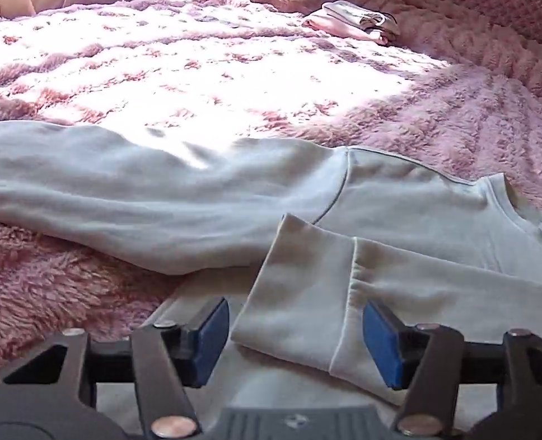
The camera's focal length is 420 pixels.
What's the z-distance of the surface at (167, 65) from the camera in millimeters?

Estimated at 593mm.

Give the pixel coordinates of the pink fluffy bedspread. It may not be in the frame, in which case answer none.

(192, 71)

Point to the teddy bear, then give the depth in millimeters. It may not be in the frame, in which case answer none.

none

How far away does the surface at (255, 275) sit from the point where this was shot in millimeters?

Estimated at 260mm.

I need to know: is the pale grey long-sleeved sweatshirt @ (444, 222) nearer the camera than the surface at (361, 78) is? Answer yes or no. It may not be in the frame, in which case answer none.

Yes.

